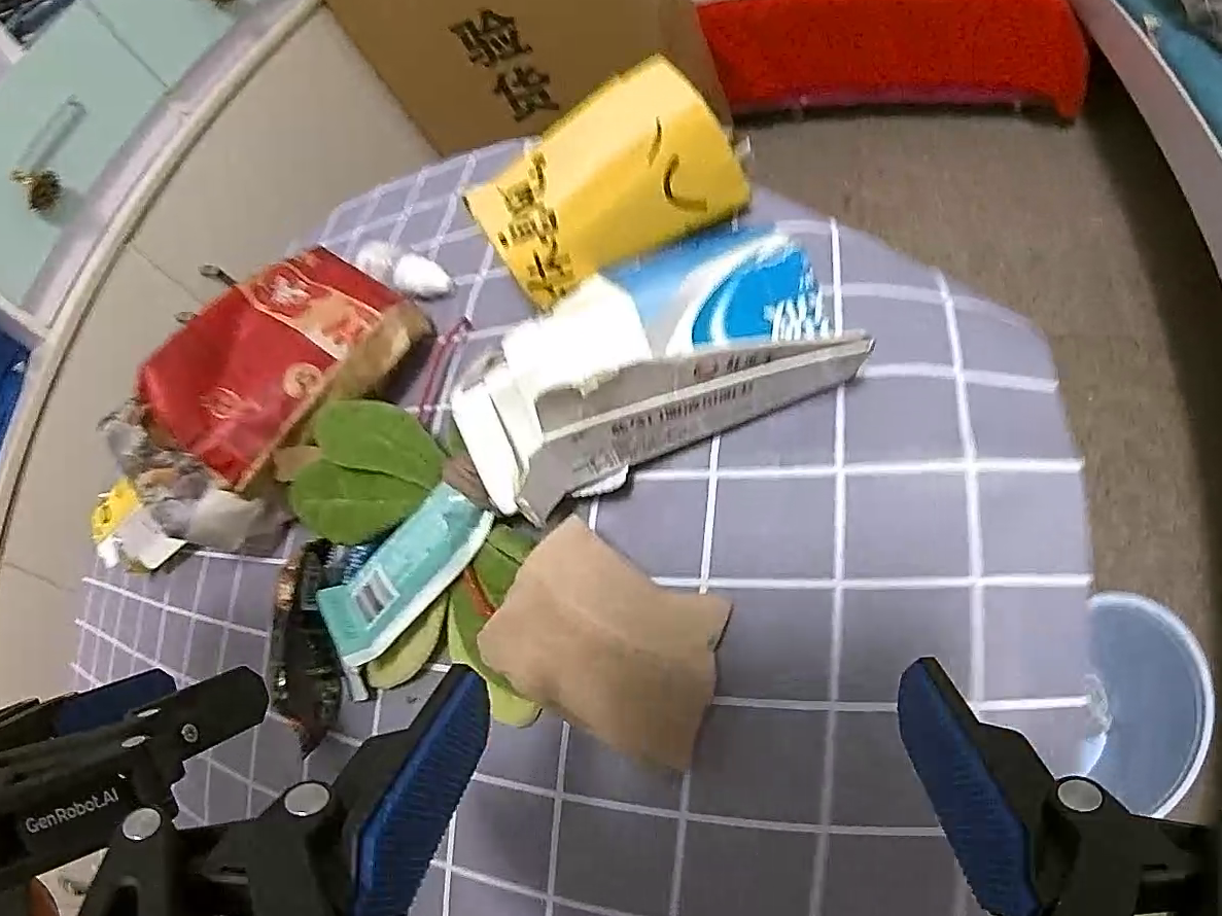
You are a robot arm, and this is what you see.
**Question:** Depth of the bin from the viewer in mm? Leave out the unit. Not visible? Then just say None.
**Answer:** 584

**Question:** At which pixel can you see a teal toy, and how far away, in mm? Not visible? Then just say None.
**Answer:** None

